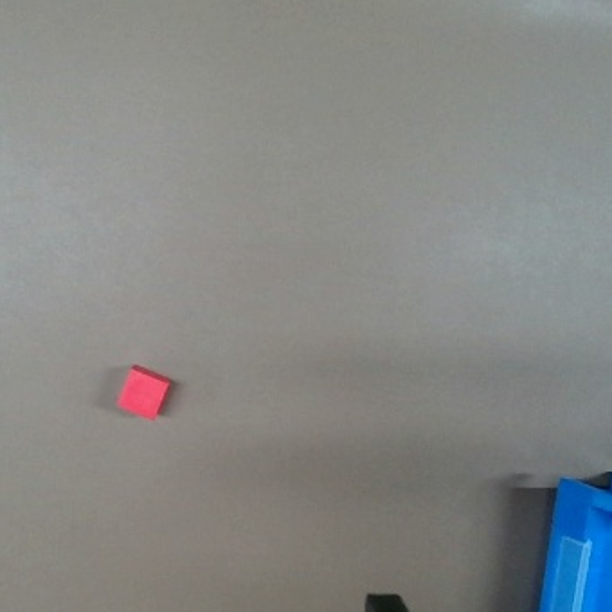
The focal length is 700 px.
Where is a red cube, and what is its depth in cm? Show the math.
Pixel: (146, 389)
Endpoints: (135, 414), (152, 371)
Span in the image = √((152 − 135)² + (414 − 371)²) = 46 px
Physical span ≈ 4.0 cm
Depth = focal length × physical span / span in the image = 700 × 4.0 / 46 = 60.9 cm
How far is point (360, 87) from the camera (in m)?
0.599
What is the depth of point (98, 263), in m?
0.616
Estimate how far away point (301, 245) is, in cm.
61.7
